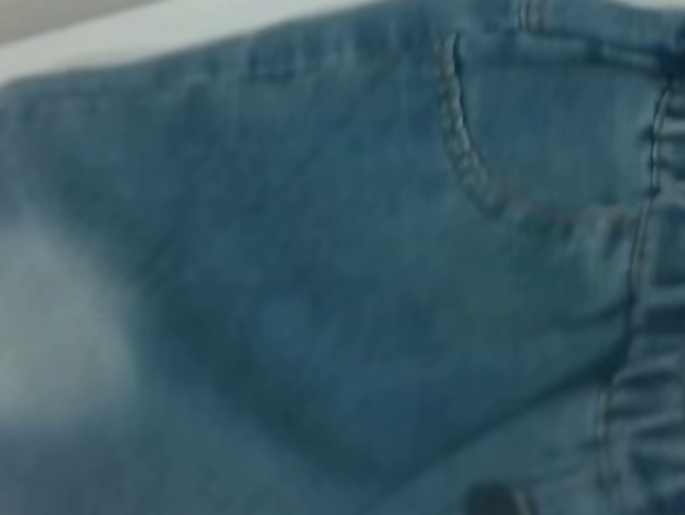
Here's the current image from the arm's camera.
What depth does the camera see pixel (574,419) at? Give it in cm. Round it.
Pixel (574,419) has a depth from the camera of 27 cm.
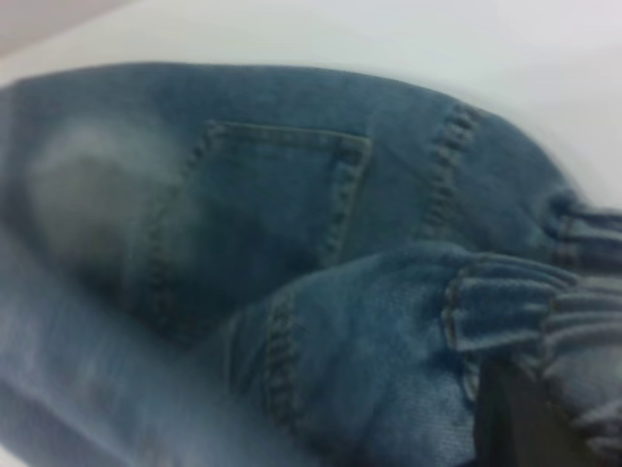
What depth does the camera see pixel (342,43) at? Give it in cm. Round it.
Pixel (342,43) has a depth from the camera of 30 cm.
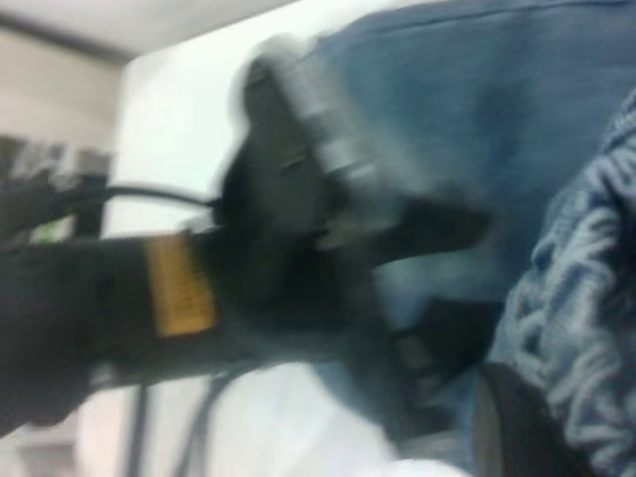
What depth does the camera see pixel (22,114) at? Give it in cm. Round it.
Pixel (22,114) has a depth from the camera of 89 cm.
